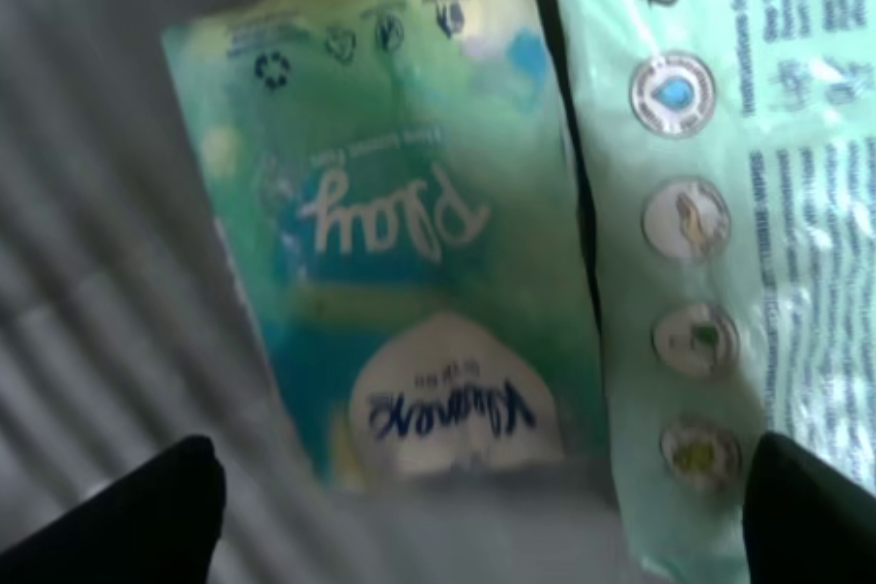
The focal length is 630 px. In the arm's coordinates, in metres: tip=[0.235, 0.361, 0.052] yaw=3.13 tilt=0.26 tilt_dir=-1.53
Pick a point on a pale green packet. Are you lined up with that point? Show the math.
Pale green packet: pixel (753, 8)
Going straight down, the gripper lands at: (447, 463)
Gap right in the image ≈ 0.041 m
Gap up in the image ≈ 0.067 m
Image right, in the arm's axes = (cos(yaw), sin(yaw)) = (cos(3.13), sin(3.13)) = (-1.000, 0.012)
Image up, in the arm's axes = (-sin(yaw), cos(yaw)) = (-0.012, -1.000)
Move = gap right · image right + gap up · image up = 0.041 · (-1.000, 0.012) + 0.067 · (-0.012, -1.000) = (-0.042, -0.067) m
New position = tip + move = (0.235, 0.361) + (-0.042, -0.067) = (0.193, 0.294) m
Length of the move = √((-0.042)² + (-0.067)²) = 0.079 m
Lined up (within 0.02 m)? 0.079 ≥ 0.02, so no
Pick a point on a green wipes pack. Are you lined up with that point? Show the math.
Green wipes pack: pixel (366, 87)
Going straight down, the gripper lands at: (447, 463)
Gap right in the image ≈ -0.012 m
Gap up in the image ≈ 0.057 m
Image right, in the arm's axes = (cos(yaw), sin(yaw)) = (cos(3.13), sin(3.13)) = (-1.000, 0.012)
Image up, in the arm's axes = (-sin(yaw), cos(yaw)) = (-0.012, -1.000)
Move = gap right · image right + gap up · image up = -0.012 · (-1.000, 0.012) + 0.057 · (-0.012, -1.000) = (0.011, -0.057) m
New position = tip + move = (0.235, 0.361) + (0.011, -0.057) = (0.246, 0.304) m
Length of the move = √(0.011² + (-0.057)²) = 0.058 m
Lined up (within 0.02 m)? 0.058 ≥ 0.02, so no
